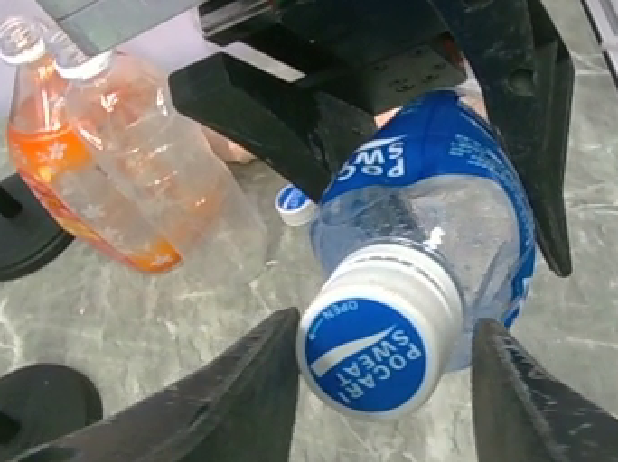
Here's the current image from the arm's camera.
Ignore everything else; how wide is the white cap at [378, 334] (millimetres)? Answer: About 28 mm.
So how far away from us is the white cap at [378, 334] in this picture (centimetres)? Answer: 13.5 cm or so.
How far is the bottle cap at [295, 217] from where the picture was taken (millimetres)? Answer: It's about 533 mm away.
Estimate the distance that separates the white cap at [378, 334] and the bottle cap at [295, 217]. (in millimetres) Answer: That's roughly 408 mm.
